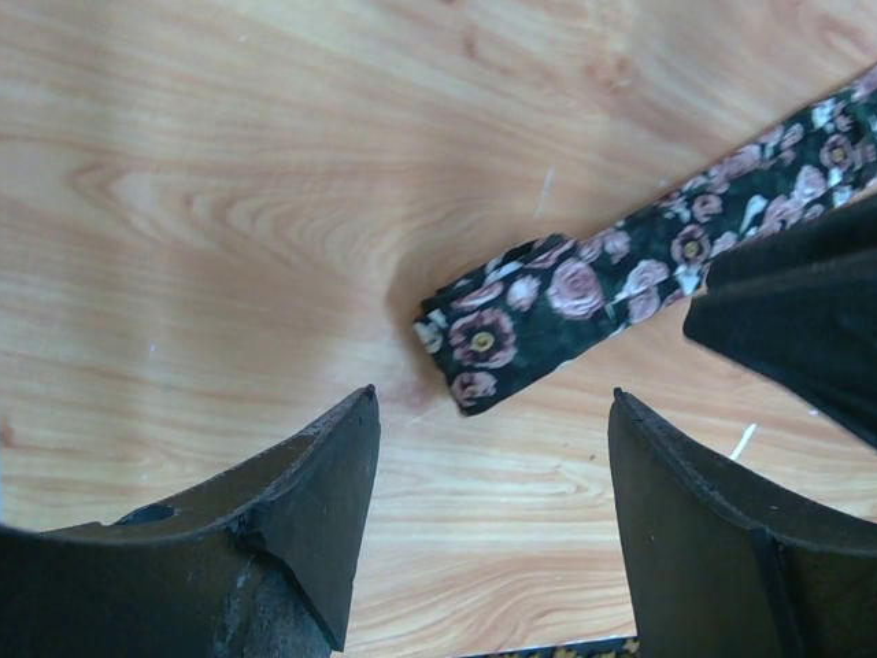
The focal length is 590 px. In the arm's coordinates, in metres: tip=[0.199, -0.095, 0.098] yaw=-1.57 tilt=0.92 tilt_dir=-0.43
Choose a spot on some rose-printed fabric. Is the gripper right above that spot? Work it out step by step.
Rose-printed fabric: at (563, 291)
Spot straight below the gripper: (376, 358)
Error right in the image: about 0.053 m
Error up in the image: about 0.028 m
Image right, in the arm's axes = (cos(yaw), sin(yaw)) = (cos(-1.57), sin(-1.57)) = (0.001, -1.000)
Image up, in the arm's axes = (-sin(yaw), cos(yaw)) = (1.000, 0.001)
Move = error right * image right + error up * image up = 0.053 * (0.001, -1.000) + 0.028 * (1.000, 0.001) = (0.028, -0.053) m
Goal = tip + move = (0.199, -0.095) + (0.028, -0.053) = (0.227, -0.148) m
Distance to move = sqrt(0.028^2 + (-0.053)^2) = 0.060 m
Lined up (within 0.02 m)? 0.060 >= 0.02, so no
